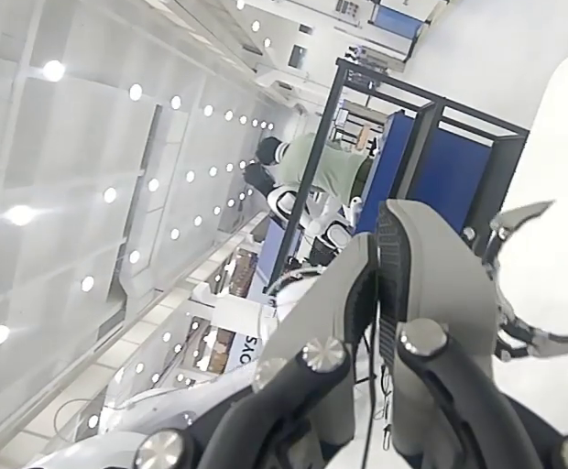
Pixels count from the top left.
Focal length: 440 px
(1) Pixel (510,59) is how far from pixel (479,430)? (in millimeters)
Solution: The distance is about 3490 mm.
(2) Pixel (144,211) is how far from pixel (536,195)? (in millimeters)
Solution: The distance is about 6161 mm.
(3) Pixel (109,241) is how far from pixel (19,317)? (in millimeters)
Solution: The distance is about 1351 mm.
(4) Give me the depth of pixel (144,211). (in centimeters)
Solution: Roughly 641.9 cm.
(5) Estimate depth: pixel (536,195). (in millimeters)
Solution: I'd estimate 696 mm.
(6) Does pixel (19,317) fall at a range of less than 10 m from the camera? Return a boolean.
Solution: true
